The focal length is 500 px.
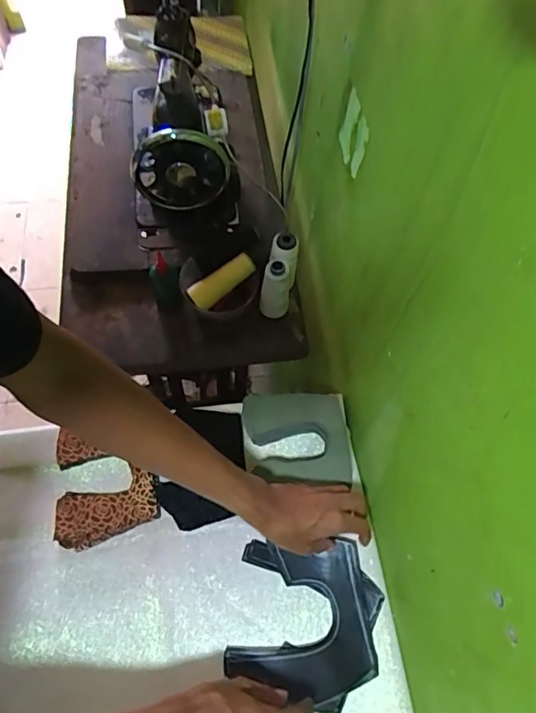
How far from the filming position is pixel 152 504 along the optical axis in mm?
660

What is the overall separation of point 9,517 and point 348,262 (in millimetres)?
583

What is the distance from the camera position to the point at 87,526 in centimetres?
63.8

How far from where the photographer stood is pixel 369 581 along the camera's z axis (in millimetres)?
647

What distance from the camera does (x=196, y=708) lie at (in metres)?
0.476

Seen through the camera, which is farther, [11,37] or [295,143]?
[11,37]

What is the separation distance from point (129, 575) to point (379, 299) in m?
0.465

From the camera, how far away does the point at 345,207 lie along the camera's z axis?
712 mm

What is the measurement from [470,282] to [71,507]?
548 millimetres

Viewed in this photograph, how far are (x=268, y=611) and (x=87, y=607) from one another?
22.2cm

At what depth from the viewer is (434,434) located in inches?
18.53

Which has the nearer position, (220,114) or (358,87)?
(358,87)

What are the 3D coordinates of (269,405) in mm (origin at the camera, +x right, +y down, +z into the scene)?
(2, 66, 683)

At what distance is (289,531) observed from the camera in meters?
0.554

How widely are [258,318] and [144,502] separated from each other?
1.068 feet

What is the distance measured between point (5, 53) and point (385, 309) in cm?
217.1

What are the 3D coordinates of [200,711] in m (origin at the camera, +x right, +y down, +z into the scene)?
(-0.064, 0.334, 0.474)

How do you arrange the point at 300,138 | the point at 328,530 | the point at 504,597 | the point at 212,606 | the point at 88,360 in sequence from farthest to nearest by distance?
the point at 300,138 > the point at 212,606 > the point at 328,530 > the point at 88,360 > the point at 504,597

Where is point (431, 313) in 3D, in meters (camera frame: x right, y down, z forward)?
(0.147, -0.039, 0.455)

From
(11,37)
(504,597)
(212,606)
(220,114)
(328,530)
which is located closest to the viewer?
(504,597)

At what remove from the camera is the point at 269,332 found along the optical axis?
802 millimetres

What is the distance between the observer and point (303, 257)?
36.37 inches
